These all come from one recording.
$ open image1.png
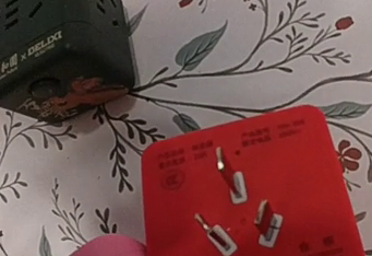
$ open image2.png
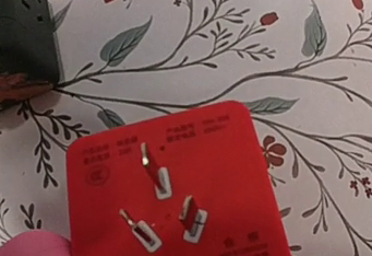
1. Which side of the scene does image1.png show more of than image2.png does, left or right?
left
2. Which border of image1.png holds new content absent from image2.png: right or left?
left
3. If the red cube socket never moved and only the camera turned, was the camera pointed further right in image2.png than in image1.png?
yes
